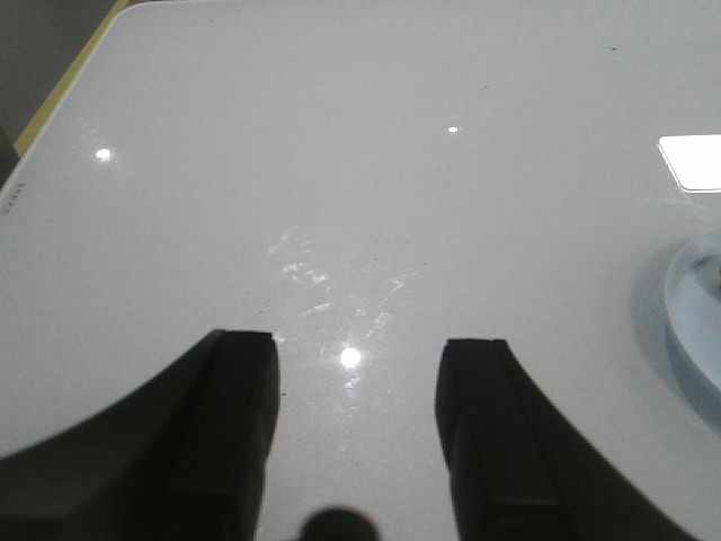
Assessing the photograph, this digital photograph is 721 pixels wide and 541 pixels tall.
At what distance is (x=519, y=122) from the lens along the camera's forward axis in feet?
1.801

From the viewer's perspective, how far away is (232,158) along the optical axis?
0.540m

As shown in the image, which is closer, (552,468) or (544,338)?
(552,468)

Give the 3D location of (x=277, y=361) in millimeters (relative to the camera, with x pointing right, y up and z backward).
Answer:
(-18, -25, -119)

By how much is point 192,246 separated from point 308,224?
0.098 metres

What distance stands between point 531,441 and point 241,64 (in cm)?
64.4

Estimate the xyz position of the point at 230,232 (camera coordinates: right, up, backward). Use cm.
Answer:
(-11.1, 1.1, -47.0)

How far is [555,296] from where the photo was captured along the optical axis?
0.405 m

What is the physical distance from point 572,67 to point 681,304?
0.322 metres

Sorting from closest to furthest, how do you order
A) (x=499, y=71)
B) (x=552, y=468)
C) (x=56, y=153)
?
(x=552, y=468) < (x=56, y=153) < (x=499, y=71)

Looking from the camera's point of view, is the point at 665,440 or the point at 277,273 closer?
the point at 665,440

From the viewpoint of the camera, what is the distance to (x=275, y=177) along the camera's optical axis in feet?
1.694

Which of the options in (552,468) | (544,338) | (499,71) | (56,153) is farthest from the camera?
(499,71)

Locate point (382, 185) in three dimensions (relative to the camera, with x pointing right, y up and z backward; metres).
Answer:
(0.019, 0.054, -0.500)

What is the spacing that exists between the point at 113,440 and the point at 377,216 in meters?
0.403

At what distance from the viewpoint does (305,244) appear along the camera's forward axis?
1.498 ft

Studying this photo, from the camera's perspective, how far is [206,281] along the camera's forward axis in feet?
1.431

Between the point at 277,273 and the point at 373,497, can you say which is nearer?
the point at 373,497

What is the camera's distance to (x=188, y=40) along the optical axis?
70.5 centimetres

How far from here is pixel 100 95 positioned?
24.75 inches

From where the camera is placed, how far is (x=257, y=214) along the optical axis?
48.4 cm

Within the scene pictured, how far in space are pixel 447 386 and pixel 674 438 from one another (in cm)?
29.6

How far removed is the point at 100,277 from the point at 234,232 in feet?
0.361
